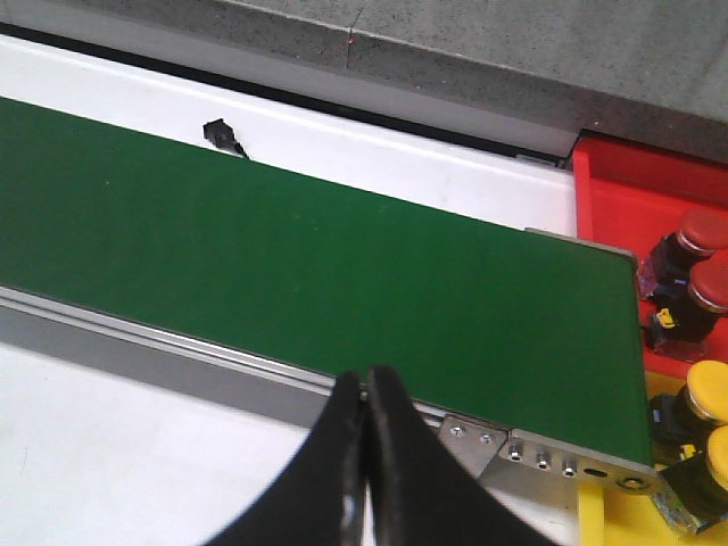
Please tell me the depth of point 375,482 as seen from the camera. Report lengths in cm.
Roughly 8.6 centimeters.
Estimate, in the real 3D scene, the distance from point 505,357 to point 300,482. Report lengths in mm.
Somewhere around 262 millimeters.
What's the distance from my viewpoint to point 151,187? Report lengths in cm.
Estimated at 37.0 centimeters.
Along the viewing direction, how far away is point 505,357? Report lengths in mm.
318 millimeters or so.
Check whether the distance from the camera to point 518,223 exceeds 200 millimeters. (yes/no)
Yes
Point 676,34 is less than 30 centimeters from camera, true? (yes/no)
No
